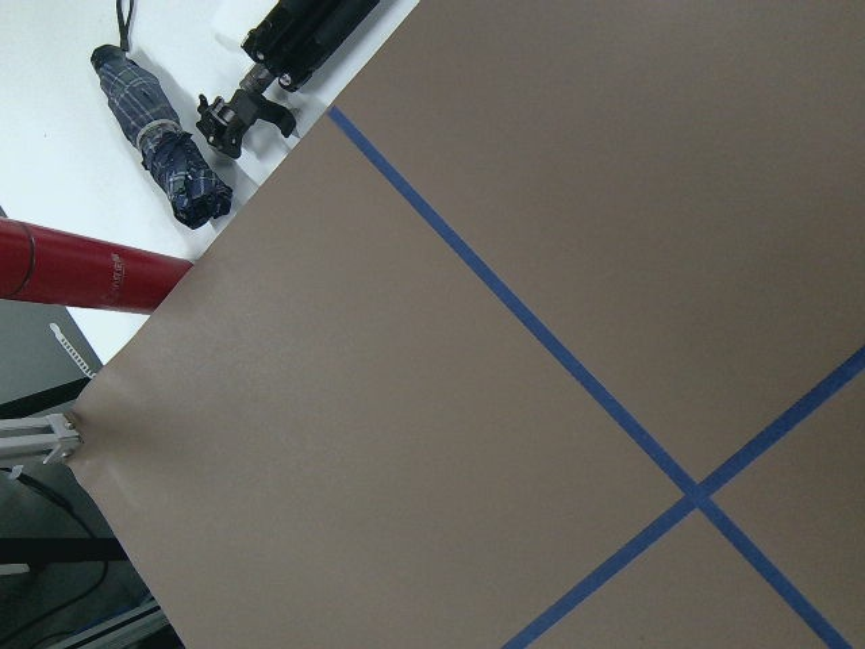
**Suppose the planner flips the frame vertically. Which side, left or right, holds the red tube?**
left

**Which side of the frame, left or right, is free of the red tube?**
right

